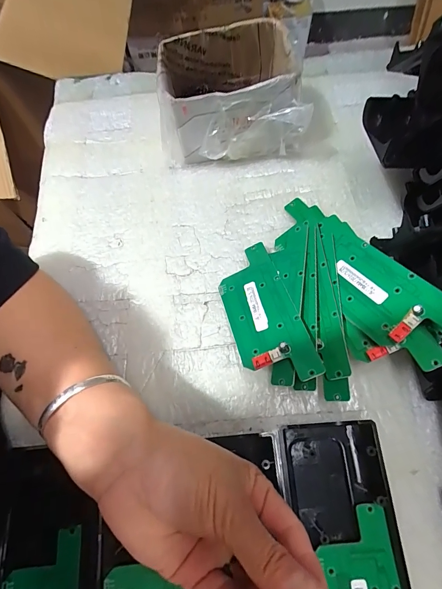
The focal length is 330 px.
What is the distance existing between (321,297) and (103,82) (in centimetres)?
38.1

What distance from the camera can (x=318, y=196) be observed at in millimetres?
336

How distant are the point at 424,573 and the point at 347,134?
15.49 inches

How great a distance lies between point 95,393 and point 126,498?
60 mm

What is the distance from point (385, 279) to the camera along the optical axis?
0.247 meters

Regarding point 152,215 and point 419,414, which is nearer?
point 419,414

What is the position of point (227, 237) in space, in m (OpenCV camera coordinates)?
(0.006, -0.056, 0.321)

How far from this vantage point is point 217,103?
294 mm

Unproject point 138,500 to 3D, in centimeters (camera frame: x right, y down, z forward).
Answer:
(-4.1, 10.2, 16.2)

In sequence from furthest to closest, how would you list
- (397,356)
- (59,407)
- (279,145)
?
(279,145) > (397,356) > (59,407)

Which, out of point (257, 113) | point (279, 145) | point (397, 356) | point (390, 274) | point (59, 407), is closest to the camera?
point (59, 407)

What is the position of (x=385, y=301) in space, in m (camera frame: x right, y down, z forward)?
(0.122, 0.005, 0.243)

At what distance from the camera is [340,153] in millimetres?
355

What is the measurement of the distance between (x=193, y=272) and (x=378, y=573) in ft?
0.850

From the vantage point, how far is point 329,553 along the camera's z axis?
22.0 centimetres

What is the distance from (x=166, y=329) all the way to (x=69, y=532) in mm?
159

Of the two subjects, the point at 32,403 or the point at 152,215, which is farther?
the point at 152,215

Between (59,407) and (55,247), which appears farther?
(55,247)

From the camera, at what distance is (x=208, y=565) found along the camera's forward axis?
0.563ft

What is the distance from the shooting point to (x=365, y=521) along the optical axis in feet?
0.741

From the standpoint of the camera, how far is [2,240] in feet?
0.801

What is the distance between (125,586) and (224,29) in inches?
18.57

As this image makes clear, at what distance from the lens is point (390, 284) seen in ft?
0.801
